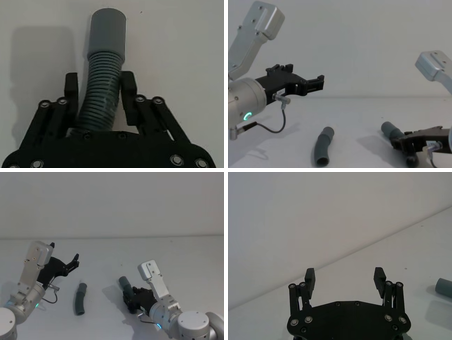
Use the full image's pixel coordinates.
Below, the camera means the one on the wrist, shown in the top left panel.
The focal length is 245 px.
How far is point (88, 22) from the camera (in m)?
0.22
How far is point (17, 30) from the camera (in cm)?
21.4
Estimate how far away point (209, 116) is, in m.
0.19
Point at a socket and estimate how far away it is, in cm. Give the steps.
Pixel: (107, 32)
Edges: (89, 33), (126, 36)
Span in the image = √((126 − 89)² + (36 − 33)²) = 37 px
Real span ≈ 2.8 cm
Distance = focal length × real span / span in the image = 245 × 2.8 / 37 = 18.5 cm
